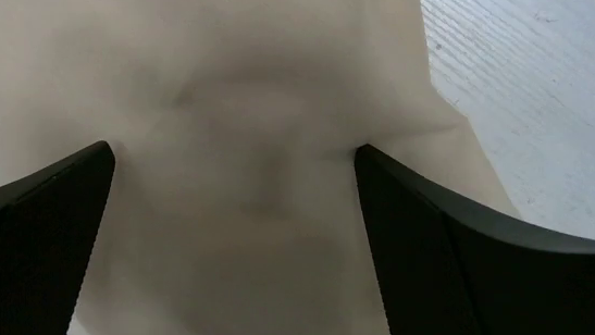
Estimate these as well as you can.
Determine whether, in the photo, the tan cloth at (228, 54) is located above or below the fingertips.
The tan cloth at (228, 54) appears above the fingertips in the photo.

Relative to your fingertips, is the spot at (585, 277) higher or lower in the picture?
In the picture, the spot at (585, 277) appears lower than the fingertips.

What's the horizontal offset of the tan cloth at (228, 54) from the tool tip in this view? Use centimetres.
Something like 0.1 centimetres to the left.

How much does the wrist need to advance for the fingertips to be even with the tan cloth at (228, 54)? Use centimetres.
Close to 2.3 centimetres.

